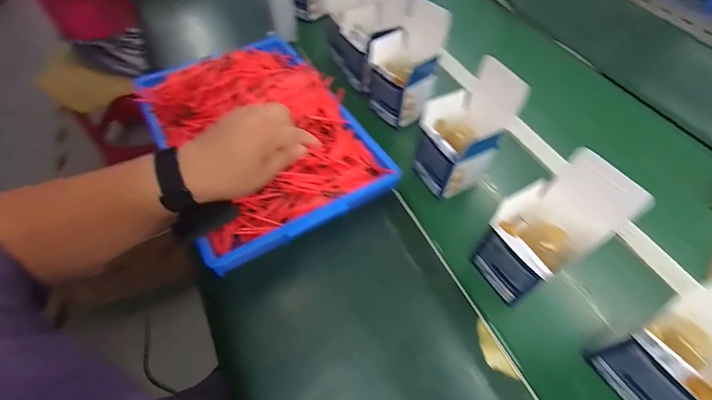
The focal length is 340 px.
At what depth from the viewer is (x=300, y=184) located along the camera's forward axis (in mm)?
504

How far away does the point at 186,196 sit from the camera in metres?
0.32

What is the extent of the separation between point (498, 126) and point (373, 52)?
0.816ft

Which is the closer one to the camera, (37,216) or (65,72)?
(37,216)

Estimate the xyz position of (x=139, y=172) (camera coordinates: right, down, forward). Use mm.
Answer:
(-215, -27, 337)

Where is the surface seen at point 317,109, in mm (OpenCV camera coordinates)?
(-61, -144, 542)

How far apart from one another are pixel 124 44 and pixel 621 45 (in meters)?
1.57

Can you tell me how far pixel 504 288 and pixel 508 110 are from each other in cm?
22.9

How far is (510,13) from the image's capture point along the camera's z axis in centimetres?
92.9

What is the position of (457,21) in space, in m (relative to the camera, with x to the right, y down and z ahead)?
(0.323, -0.565, 1.077)

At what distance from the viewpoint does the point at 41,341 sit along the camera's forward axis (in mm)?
240

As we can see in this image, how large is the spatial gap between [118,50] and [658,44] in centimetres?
168.7

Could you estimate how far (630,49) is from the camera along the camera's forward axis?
1144mm

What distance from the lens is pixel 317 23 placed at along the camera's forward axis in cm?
81.7

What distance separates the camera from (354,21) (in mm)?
642

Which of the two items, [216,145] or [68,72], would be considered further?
[68,72]

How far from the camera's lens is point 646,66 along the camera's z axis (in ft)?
3.69

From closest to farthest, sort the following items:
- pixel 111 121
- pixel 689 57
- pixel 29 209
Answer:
pixel 29 209
pixel 689 57
pixel 111 121

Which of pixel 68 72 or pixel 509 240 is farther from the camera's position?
pixel 68 72

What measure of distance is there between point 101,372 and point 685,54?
1.60 m

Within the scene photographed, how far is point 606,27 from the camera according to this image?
1.15 meters

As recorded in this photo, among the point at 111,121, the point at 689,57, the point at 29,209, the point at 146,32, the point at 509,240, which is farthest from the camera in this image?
the point at 111,121

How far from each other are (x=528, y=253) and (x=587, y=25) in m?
1.20
